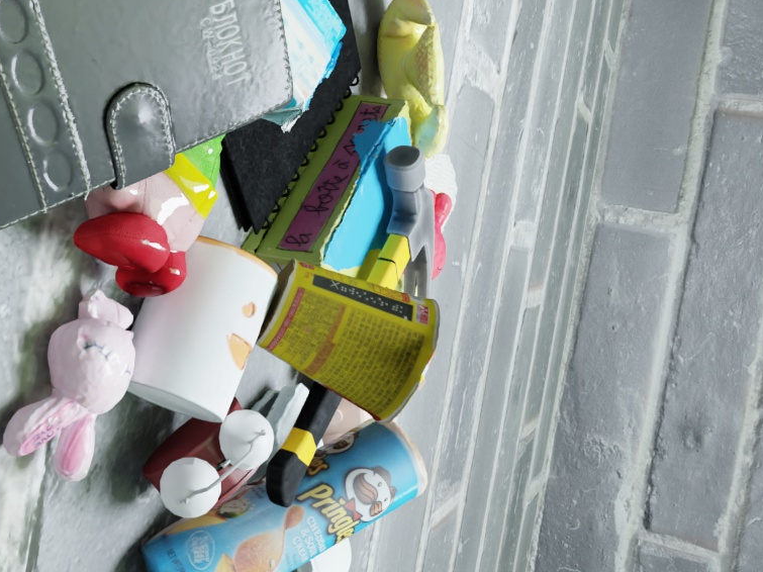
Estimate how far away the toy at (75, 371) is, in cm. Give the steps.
Opposite edges: (102, 291), (22, 456)
Physical size ≈ 11.0 cm
Size in pixels = √((102 − 22)² + (456 − 291)²) = 183 px
Focal length ≈ 930 px
Distance from the camera = focal length × physical size ÷ size in pixels = 930 × 11.0 ÷ 183 = 55.9 cm
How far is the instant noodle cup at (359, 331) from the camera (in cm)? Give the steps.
Opposite edges: (270, 311), (427, 366)
Physical size ≈ 12.2 cm
Size in pixels = √((427 − 270)² + (366 − 311)²) = 166 px
Distance from the camera = focal length × physical size ÷ size in pixels = 930 × 12.2 ÷ 166 = 68.3 cm
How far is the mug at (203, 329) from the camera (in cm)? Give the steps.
Opposite edges: (230, 244), (166, 409)
Physical size ≈ 12.0 cm
Size in pixels = √((230 − 166)² + (409 − 244)²) = 177 px
Distance from the camera = focal length × physical size ÷ size in pixels = 930 × 12.0 ÷ 177 = 63.1 cm
